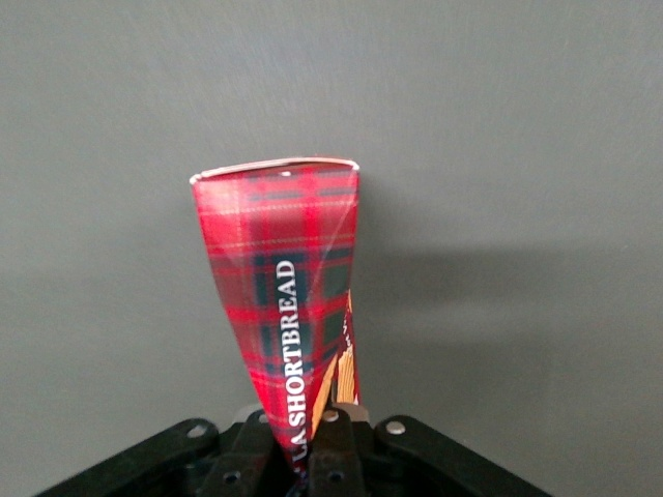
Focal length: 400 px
Question: I'd like to know the distance between the spot at pixel (368, 374) and the box near (285, 290). I need it in cm. No need to be exact. Format: JSON
Answer: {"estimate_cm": 17}

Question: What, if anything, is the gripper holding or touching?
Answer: The gripper is holding a red tartan shortbread package.

Question: Is the spot at pixel (270, 72) nearer than 50 cm to the camera or not? Format: JSON
Answer: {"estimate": true}

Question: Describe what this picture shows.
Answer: A black gripper holds a red tartan package with white "SHORTBREAD" lettering in front of a plain grey surface.

Question: Okay, the box near (285, 290) versus the spot at pixel (368, 374): which one's closer to the camera? Format: JSON
Answer: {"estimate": "box near (285, 290)"}

Question: Find the distance between the spot at pixel (629, 390) and the camera. I need it in cm. No need to be exact. Format: JSON
Answer: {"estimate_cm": 24}

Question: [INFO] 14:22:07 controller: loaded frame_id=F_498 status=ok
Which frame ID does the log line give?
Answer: The log line gives the frame ID F_498.

